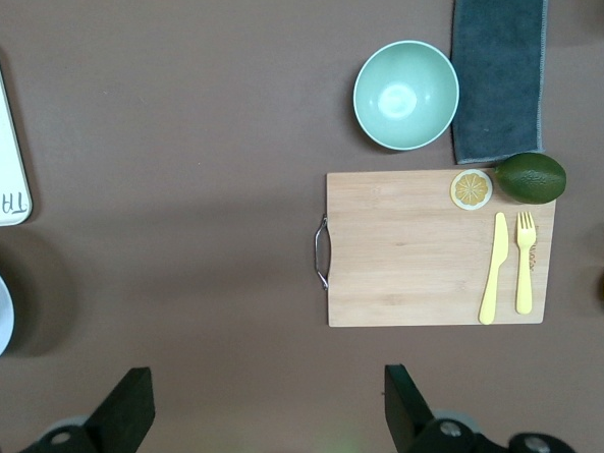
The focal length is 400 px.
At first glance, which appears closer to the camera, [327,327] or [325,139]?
[325,139]

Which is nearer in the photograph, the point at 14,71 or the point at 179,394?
the point at 14,71

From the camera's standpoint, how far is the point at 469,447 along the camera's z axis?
0.318 ft

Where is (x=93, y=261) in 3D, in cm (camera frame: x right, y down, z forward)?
(-32.3, 5.4, 60.1)

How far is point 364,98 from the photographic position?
0.53 m

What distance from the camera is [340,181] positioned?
566mm

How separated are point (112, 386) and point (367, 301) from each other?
17.44 inches

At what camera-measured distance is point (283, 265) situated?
59.8 centimetres

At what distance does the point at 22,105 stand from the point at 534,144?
0.73 metres

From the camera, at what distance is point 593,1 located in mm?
522

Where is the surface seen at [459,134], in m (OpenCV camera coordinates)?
(0.222, -0.129, 0.556)

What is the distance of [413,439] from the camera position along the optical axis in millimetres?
112

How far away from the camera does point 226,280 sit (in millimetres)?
605

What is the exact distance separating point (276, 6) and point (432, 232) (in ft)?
1.25

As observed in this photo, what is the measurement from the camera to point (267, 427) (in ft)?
2.15

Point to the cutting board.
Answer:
[415,247]

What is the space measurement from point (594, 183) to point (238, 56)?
0.54 m

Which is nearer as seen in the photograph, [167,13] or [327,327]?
[167,13]
